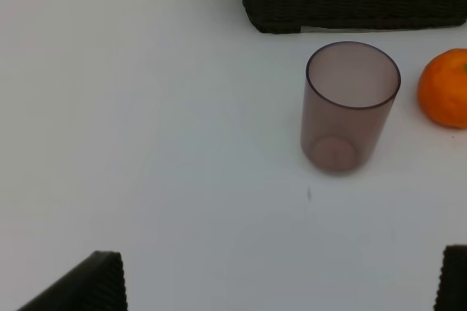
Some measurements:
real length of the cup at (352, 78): 4.2 in
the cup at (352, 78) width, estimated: 2.5 in
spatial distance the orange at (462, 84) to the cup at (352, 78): 4.2 in
